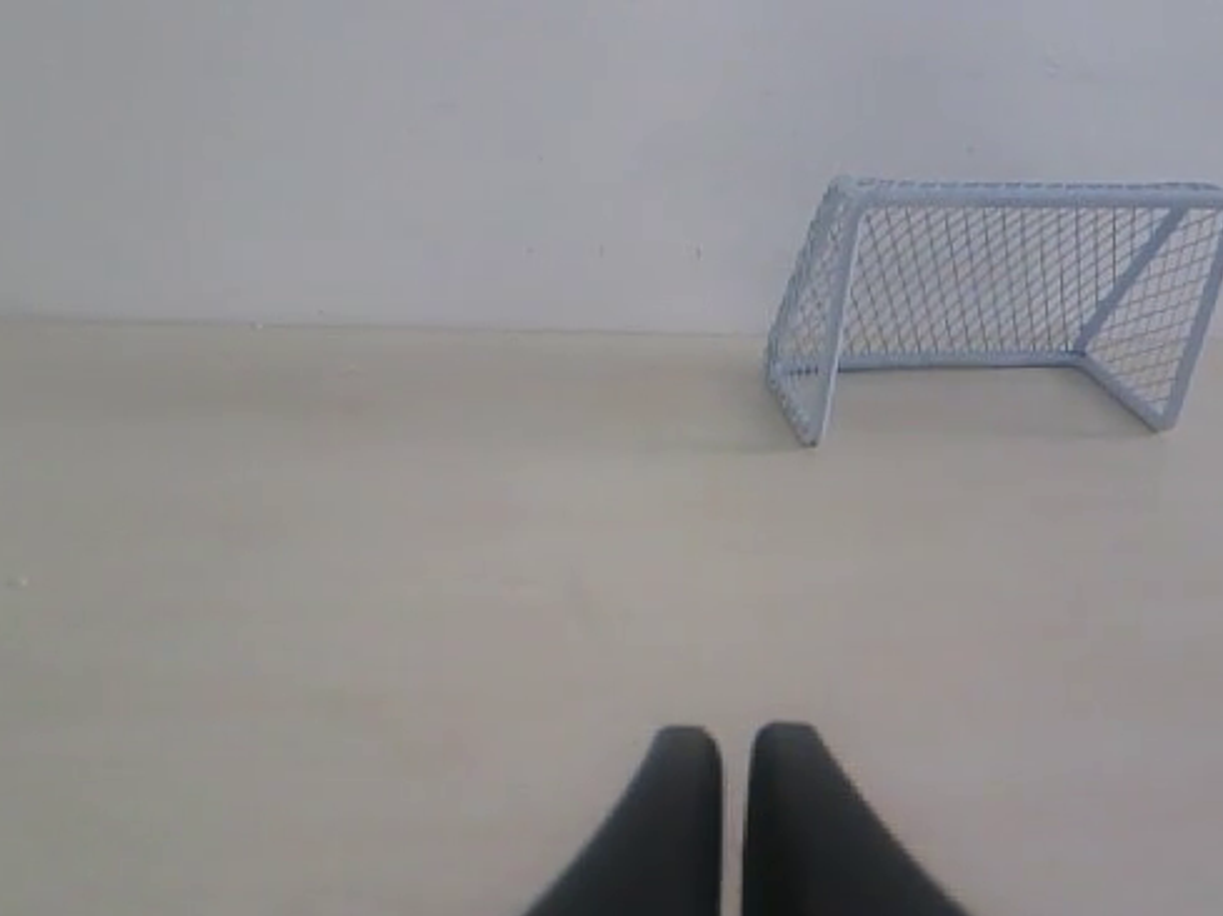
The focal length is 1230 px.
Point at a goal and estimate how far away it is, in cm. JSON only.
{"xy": [1006, 299], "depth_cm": 67.8}
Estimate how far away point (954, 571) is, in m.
0.507
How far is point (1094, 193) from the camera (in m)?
0.554
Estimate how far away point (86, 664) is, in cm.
40.8
